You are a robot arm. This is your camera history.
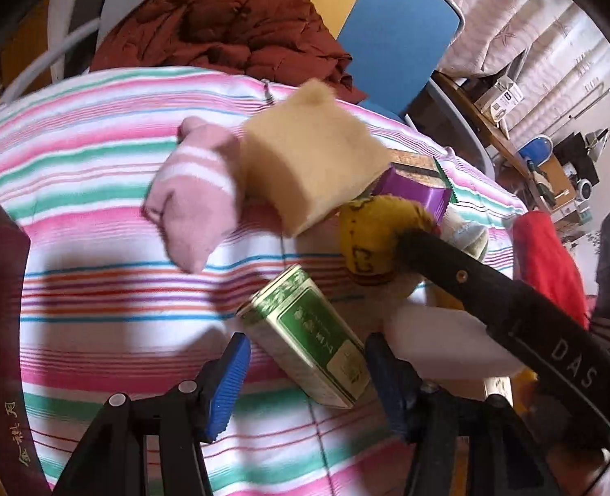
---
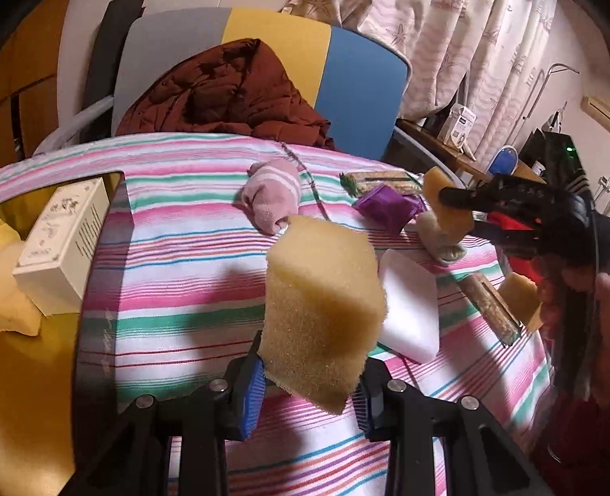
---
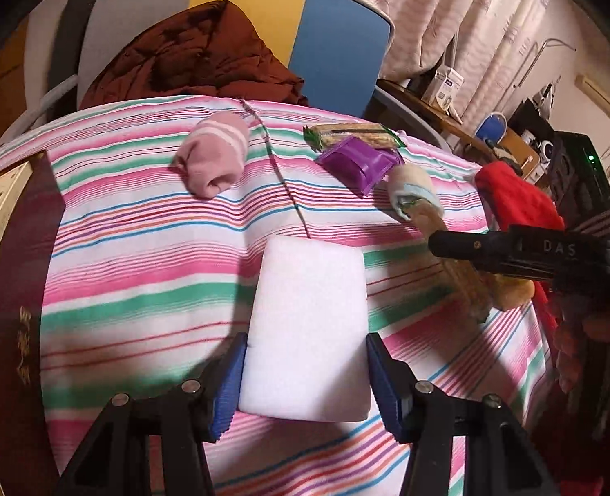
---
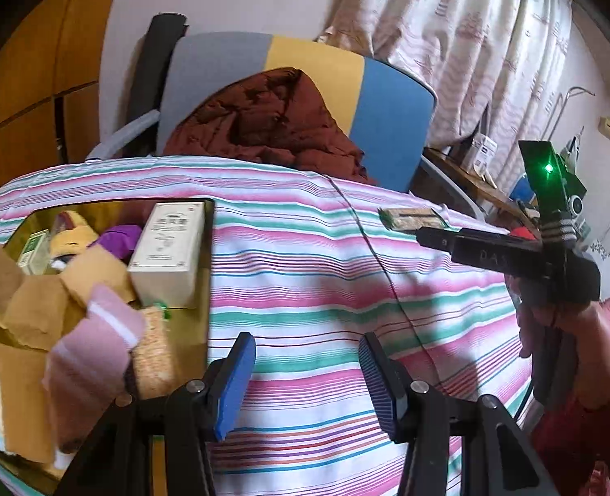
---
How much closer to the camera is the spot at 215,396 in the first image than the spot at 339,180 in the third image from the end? 27.2 centimetres
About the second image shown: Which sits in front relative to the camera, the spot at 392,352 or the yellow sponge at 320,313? the yellow sponge at 320,313
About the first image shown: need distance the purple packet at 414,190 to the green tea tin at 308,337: 14.7 centimetres
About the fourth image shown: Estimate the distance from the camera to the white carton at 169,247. 18.0 centimetres
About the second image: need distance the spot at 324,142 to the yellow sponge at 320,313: 75.9 centimetres
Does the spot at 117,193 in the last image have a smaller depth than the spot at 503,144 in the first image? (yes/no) yes
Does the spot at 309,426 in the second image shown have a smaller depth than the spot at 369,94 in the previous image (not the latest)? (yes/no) yes
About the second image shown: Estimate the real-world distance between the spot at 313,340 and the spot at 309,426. 7.9 centimetres
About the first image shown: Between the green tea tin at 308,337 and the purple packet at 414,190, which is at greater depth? the purple packet
